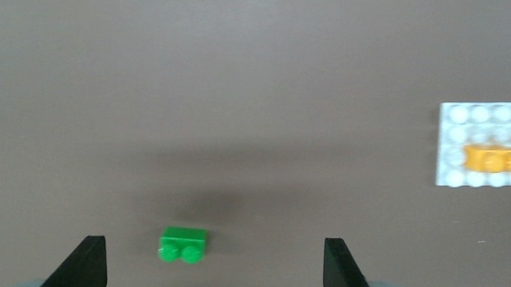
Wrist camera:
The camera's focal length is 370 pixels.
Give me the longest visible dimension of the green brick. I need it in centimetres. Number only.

6.7

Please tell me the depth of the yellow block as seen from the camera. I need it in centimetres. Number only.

51.2

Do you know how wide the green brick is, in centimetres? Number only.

4.8

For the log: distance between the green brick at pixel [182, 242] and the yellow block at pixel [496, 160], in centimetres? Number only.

45.8

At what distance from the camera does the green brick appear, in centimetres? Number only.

53.5

